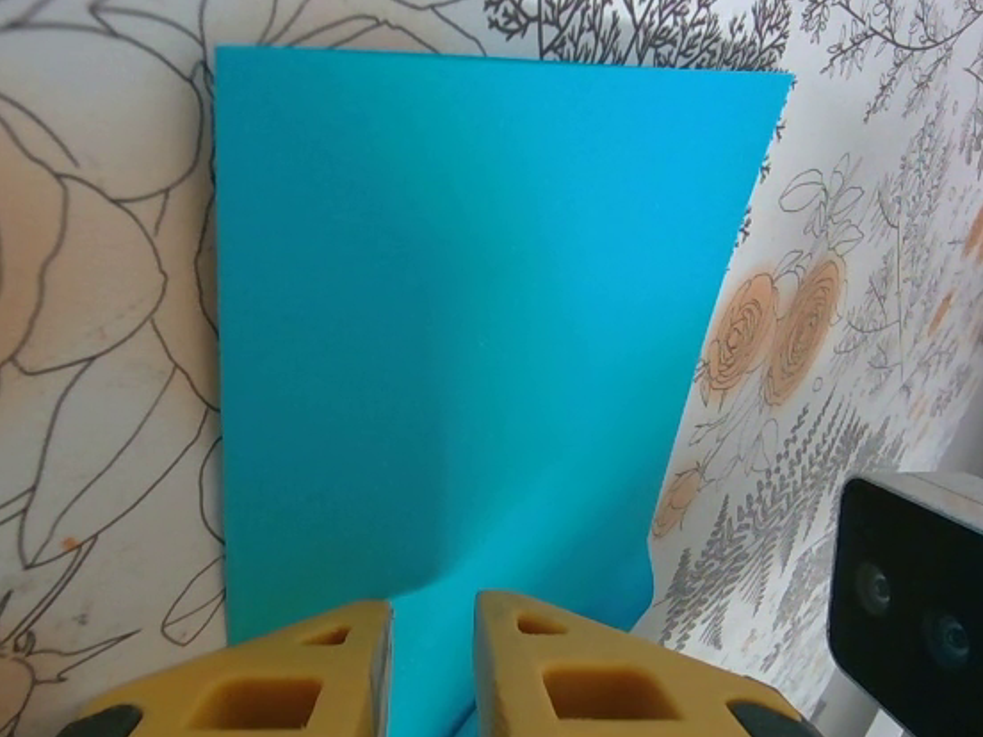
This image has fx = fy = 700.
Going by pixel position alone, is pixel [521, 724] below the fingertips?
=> yes
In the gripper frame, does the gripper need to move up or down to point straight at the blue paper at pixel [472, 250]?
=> up
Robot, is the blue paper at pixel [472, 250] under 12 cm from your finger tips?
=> yes
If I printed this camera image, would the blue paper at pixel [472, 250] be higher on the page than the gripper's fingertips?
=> yes
